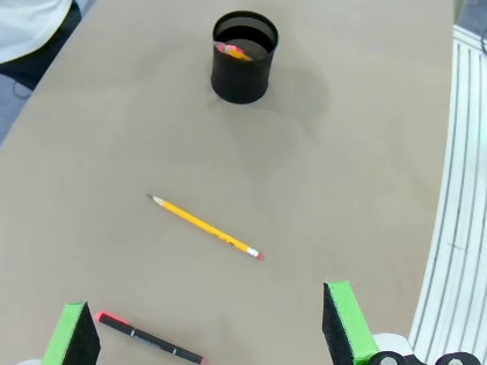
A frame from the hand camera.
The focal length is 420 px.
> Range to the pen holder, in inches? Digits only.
21
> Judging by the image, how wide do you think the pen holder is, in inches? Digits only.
3
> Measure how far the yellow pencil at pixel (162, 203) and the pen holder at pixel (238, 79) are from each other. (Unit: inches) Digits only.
7
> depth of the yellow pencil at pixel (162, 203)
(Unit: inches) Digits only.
21
